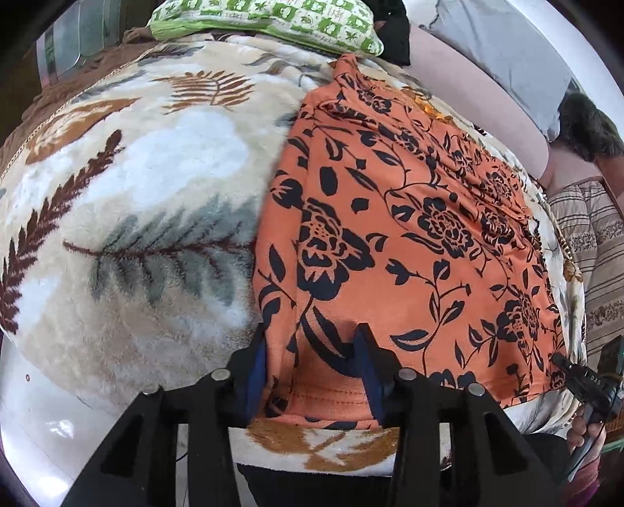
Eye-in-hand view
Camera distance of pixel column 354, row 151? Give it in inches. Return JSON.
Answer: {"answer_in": 8}
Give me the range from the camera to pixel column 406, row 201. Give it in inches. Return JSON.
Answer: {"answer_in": 8}
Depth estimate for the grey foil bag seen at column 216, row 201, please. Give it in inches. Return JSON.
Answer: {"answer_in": null}
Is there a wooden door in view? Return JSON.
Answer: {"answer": false}
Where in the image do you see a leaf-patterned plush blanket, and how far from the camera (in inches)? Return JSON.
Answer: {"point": [148, 187], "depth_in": 5}
